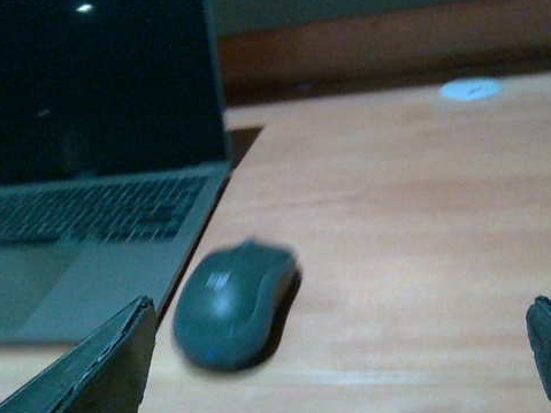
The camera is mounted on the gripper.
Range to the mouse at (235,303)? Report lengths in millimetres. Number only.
246
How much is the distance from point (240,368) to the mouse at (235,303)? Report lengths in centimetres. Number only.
3.7
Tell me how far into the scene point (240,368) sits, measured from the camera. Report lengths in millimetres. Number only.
250
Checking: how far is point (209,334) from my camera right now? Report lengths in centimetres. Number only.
24.0
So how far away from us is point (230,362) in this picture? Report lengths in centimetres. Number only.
24.1
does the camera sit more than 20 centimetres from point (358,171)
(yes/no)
yes
